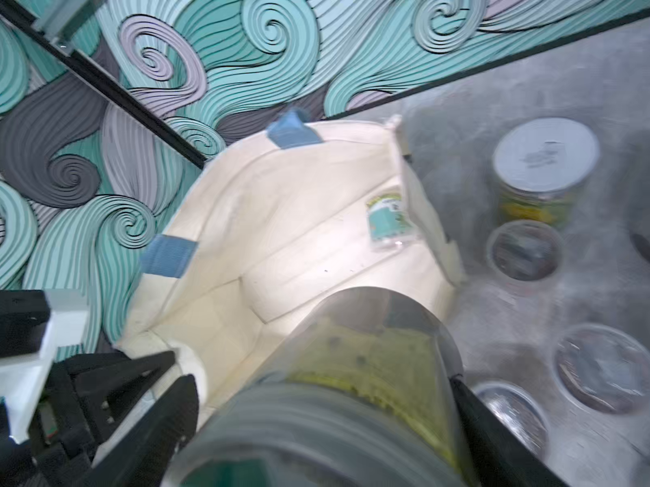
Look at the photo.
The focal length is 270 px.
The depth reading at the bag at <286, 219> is 42.7 cm.
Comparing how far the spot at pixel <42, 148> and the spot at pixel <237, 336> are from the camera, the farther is the spot at pixel <42, 148>.
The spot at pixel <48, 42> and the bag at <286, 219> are 61.6 cm apart.
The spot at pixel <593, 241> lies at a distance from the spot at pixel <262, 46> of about 61.0 cm.
